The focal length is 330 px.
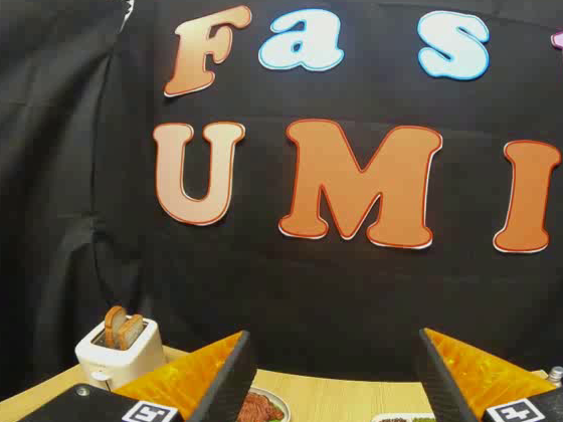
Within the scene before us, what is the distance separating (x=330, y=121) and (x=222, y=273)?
1.698 feet

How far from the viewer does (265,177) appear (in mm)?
782

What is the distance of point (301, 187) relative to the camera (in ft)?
2.473

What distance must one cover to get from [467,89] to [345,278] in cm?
58.6

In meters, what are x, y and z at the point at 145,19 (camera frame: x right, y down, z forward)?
(-0.526, -0.759, 0.911)

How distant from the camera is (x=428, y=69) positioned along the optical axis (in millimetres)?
647

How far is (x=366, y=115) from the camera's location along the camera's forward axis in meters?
0.697

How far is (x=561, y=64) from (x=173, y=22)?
1158 millimetres

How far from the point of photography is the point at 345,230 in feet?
2.394

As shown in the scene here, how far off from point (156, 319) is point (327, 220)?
669mm

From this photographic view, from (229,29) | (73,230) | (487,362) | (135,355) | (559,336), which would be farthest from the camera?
(73,230)

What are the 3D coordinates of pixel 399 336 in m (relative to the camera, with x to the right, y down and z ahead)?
(0.274, 0.354, 0.711)

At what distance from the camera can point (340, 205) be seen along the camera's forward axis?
728 millimetres

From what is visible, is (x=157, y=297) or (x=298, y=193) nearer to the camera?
(x=298, y=193)

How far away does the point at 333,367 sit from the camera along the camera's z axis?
0.770 metres

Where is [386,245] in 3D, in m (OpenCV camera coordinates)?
(0.232, 0.091, 0.705)

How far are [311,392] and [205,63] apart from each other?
0.990 m

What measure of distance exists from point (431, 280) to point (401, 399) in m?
0.320

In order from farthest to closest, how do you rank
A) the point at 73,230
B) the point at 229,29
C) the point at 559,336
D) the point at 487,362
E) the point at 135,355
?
1. the point at 73,230
2. the point at 229,29
3. the point at 559,336
4. the point at 135,355
5. the point at 487,362

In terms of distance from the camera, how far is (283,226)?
2.551ft

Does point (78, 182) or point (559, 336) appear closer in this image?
point (559, 336)

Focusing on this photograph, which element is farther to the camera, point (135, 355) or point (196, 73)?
point (196, 73)

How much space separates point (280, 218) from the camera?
779 mm
